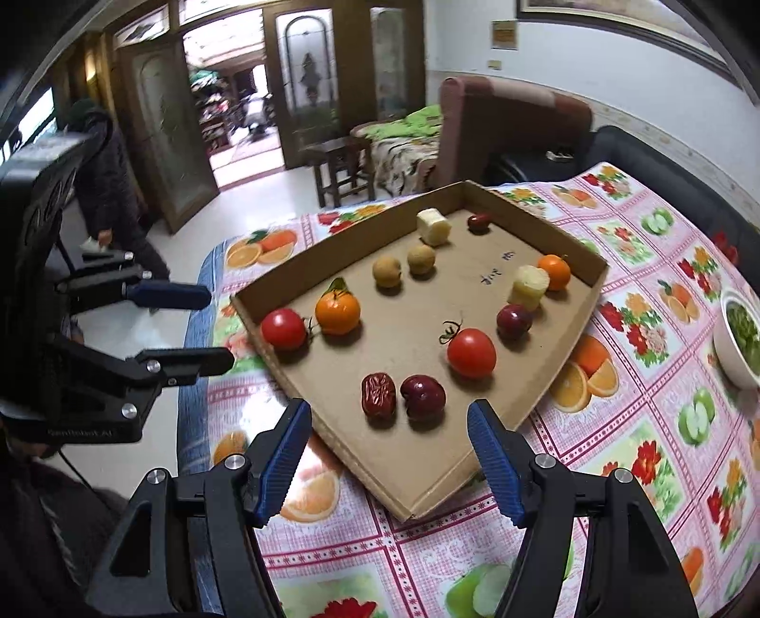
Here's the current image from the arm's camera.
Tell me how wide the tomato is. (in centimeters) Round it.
3 cm

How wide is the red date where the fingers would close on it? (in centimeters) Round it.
2 cm

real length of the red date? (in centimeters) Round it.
3 cm

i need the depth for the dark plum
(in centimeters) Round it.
17 cm

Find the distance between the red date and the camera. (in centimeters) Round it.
18 cm

